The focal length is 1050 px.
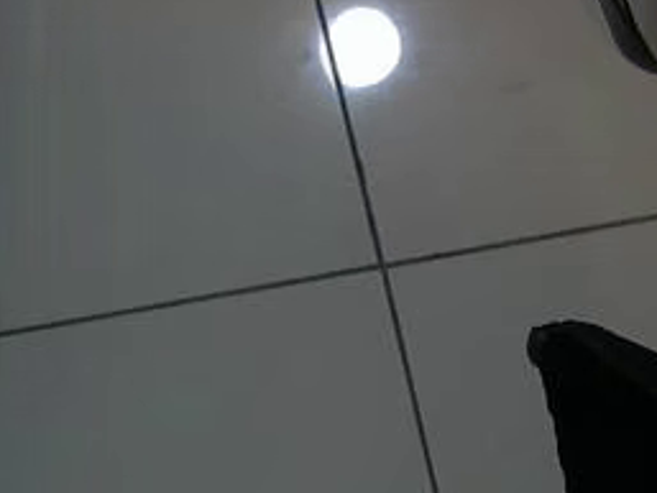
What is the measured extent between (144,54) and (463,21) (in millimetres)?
187

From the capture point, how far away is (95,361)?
27.58 inches

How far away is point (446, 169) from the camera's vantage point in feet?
2.08

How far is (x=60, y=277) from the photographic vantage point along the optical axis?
676mm

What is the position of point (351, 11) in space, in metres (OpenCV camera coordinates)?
(0.012, -0.136, 0.600)

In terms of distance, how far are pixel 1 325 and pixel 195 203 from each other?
169 mm

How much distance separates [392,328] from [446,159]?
0.12 meters

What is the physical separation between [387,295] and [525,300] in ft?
0.28

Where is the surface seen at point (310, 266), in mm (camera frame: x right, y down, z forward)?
(-13, 12, 665)

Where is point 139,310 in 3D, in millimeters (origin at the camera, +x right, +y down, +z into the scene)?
(-127, 42, 684)

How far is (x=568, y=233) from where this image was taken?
25.57 inches

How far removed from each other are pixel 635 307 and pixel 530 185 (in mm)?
104

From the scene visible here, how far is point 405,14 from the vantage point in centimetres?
60.0

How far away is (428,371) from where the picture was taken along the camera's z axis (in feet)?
2.27

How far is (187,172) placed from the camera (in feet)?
2.11

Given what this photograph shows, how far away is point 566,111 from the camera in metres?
0.62

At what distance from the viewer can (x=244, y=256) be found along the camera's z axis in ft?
2.18
